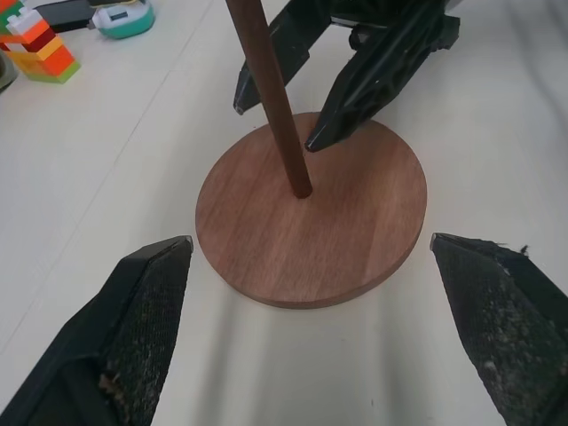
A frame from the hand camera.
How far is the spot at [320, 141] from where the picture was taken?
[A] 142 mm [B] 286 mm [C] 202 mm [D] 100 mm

[A]

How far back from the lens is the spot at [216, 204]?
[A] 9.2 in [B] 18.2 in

[A]

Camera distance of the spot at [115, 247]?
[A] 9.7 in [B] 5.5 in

[A]

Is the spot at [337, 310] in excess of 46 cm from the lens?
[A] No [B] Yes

[A]

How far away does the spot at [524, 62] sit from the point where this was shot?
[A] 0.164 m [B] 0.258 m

[B]

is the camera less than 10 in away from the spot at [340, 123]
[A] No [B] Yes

[B]

